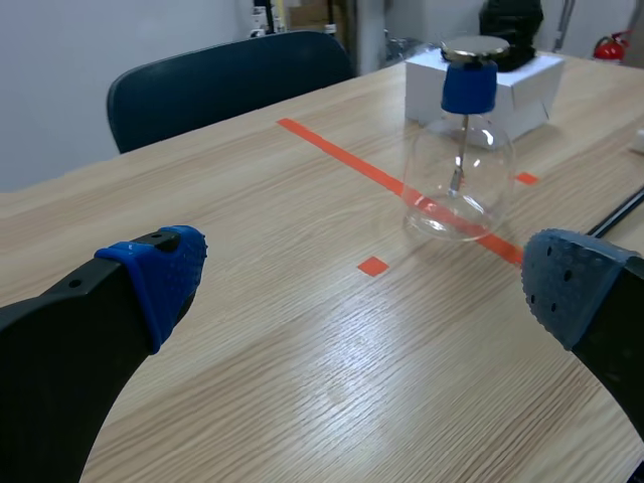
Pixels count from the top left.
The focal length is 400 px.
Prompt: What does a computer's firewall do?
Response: It filters network traffic to block unwanted connections.

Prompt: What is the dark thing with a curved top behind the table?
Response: It is the backrest of a chair.

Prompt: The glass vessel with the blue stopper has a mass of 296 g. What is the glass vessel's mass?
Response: 296 g

Prompt: Say the depth of the wooden table @ (332, 363). Give it in centimetres. Round it.
Response: approximately 27 centimeters

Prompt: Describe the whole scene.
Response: A light wooden table is marked with a long strip and small squares of orange-red tape. A clear glass vessel with a blue stopper and a metal disc on top stands on it, with a white box behind. Two gripper fingers with blue pads come in from the sides, and a dark chair sits at the far edge of the table.

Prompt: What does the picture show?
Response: A gripper's two fingers reach over a wooden table that holds a clear glass vessel with a blue stopper.

